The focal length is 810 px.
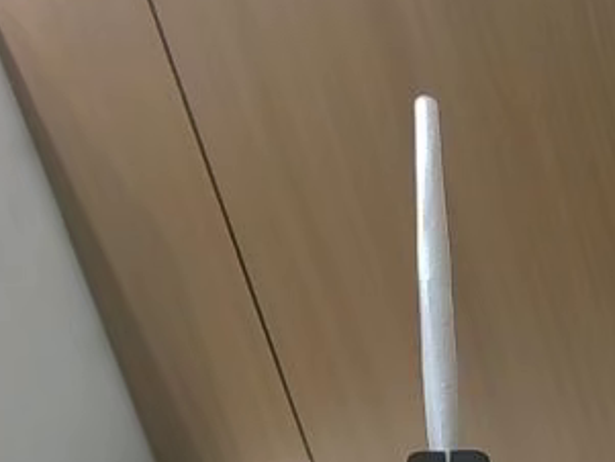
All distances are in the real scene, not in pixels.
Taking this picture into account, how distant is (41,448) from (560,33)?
744mm

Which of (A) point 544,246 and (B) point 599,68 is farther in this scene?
(A) point 544,246

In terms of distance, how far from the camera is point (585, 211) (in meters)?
0.43

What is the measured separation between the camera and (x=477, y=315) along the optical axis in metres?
0.52

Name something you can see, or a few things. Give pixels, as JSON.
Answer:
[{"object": "straw", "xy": [438, 276]}]

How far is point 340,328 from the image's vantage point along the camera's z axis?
63.4cm

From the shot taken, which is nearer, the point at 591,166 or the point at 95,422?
the point at 591,166

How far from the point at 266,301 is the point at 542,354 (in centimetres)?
27.8

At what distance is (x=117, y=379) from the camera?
98.2 cm

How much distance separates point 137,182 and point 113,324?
23.0 centimetres

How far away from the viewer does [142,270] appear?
2.792ft

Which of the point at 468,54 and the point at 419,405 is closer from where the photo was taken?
the point at 468,54

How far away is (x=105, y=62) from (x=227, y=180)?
17.9 cm

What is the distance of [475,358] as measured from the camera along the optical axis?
53.4 centimetres

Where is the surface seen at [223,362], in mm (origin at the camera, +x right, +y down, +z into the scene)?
(-80, 129, 789)

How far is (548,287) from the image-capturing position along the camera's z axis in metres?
0.47

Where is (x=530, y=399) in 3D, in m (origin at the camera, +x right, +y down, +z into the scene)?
(0.146, 0.110, 0.508)

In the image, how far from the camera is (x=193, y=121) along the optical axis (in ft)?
2.26
